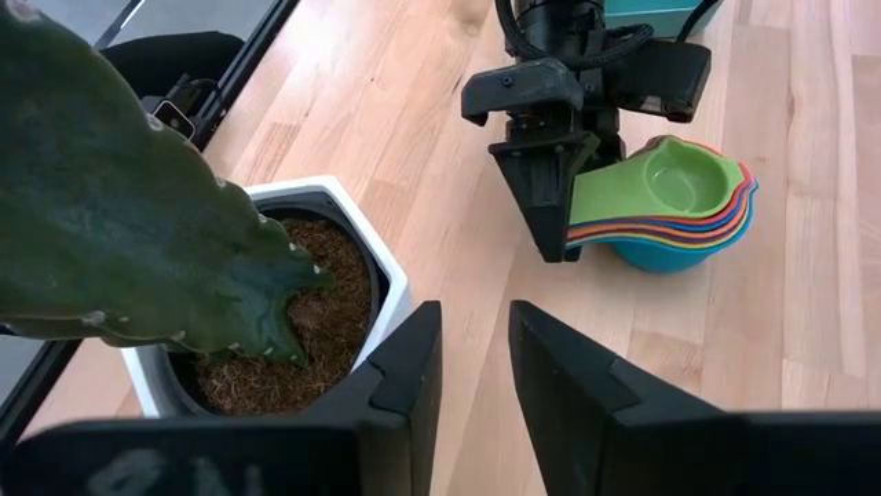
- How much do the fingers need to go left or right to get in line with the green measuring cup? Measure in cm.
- Right 14.4 cm
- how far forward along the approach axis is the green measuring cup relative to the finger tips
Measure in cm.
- 18.6 cm
